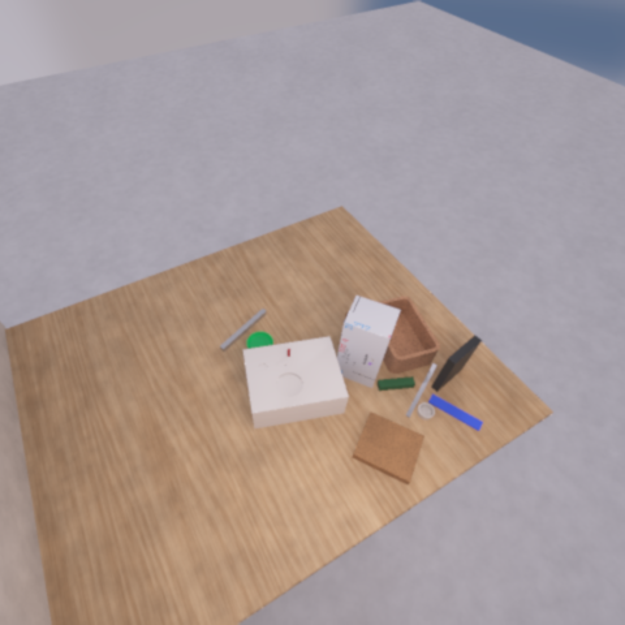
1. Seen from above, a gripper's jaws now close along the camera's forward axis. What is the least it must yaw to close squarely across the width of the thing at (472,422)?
33 degrees
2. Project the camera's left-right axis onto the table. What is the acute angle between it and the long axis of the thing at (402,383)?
8 degrees
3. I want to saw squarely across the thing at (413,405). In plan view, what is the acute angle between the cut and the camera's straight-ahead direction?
58 degrees
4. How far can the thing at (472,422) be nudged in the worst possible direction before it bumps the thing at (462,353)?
0.011 metres
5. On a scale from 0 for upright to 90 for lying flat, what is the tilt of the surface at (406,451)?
90 degrees
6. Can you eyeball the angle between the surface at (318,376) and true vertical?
90 degrees
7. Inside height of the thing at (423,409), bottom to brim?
0.011 metres
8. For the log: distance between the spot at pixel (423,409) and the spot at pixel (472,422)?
0.095 metres
